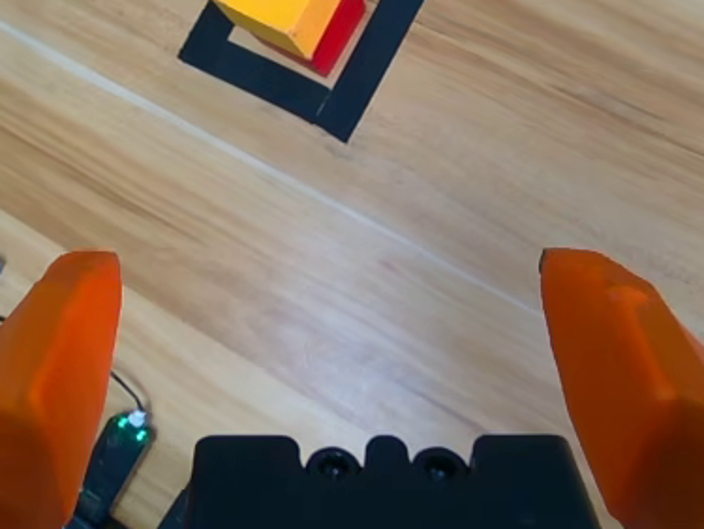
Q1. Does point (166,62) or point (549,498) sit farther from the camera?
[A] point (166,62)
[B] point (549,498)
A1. [A] point (166,62)

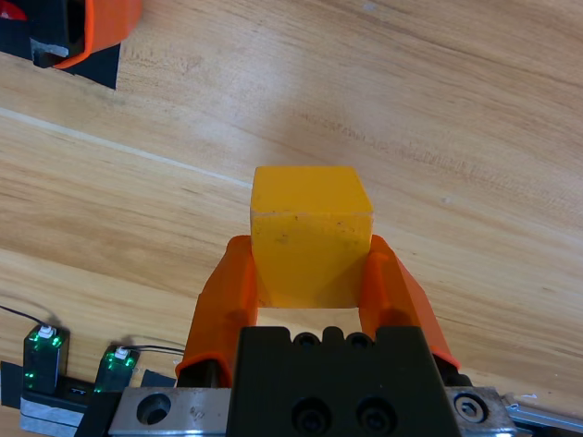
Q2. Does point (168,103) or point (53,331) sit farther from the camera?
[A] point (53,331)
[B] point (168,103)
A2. [A] point (53,331)

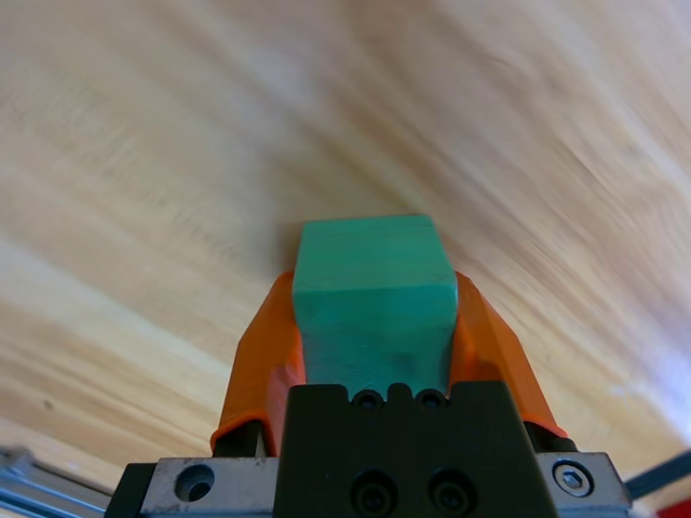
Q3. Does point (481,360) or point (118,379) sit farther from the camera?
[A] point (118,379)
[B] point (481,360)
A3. [A] point (118,379)

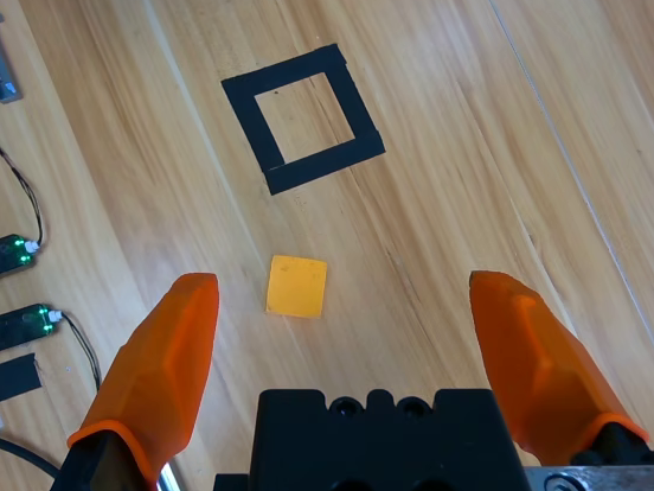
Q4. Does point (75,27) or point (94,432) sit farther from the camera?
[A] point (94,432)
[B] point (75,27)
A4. [B] point (75,27)

